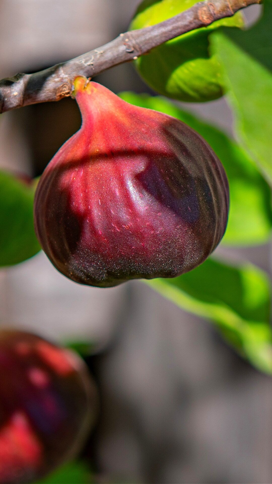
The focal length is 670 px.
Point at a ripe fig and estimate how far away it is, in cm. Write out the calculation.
Position in the image: (129, 194)
Endpoints: (38, 184), (227, 206)
Span in the image = √((227 - 38)² + (206 - 184)²) = 190 px
Actual span ≈ 4.9 cm
Distance from the camera = focal length · actual span / span in the image = 670 · 4.9 / 190 = 17.3 cm
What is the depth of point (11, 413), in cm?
23.8
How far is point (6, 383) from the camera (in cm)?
23.9
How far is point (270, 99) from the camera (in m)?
0.17
